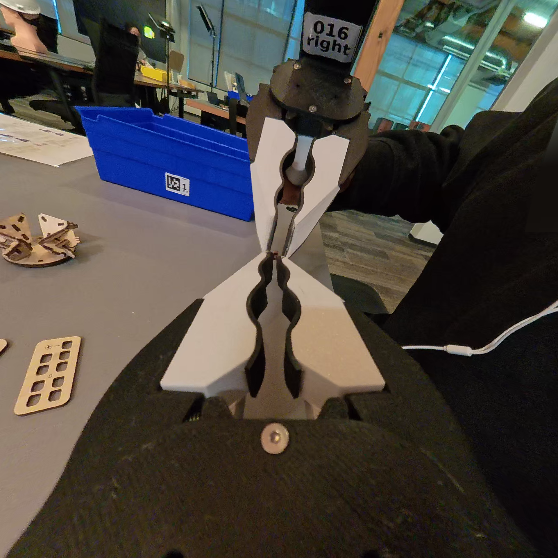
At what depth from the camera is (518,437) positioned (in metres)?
0.132

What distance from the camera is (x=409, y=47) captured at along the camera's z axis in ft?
14.953

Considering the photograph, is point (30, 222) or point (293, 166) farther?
point (30, 222)

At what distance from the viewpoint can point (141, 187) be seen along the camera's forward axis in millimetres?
408

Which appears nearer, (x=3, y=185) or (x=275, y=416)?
(x=275, y=416)

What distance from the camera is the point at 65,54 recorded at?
4865mm

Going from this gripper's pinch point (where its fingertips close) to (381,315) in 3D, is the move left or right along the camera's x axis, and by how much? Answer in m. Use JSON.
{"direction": "right", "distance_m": 0.152}

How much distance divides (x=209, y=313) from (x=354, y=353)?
0.175 feet

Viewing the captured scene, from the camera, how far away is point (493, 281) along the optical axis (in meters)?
0.184

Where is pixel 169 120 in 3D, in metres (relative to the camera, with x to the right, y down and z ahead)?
(-0.239, -0.346, 0.511)

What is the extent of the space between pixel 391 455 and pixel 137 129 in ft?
1.494

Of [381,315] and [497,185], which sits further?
[381,315]

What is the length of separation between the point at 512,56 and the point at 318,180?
213.65 inches

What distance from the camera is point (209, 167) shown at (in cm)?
37.2

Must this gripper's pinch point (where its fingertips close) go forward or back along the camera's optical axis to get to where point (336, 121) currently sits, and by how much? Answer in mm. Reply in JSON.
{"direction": "forward", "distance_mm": 21}

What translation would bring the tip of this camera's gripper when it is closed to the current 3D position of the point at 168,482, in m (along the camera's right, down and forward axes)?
(-0.021, 0.053, -0.109)

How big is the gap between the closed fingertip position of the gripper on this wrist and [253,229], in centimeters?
27.6

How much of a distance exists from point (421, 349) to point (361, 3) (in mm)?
247

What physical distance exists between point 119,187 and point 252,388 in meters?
0.466

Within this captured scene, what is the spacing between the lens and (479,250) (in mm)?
203

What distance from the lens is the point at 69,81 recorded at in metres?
1.675

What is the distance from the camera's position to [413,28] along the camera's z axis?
417.9cm

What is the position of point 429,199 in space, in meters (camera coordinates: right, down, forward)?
(0.214, -0.112, 0.332)

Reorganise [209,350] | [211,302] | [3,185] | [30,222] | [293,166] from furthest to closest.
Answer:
1. [3,185]
2. [30,222]
3. [293,166]
4. [211,302]
5. [209,350]

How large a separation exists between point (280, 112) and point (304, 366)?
181 mm

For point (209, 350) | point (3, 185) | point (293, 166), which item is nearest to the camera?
point (209, 350)

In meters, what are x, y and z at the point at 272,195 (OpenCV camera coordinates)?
(-0.004, -0.055, 0.155)
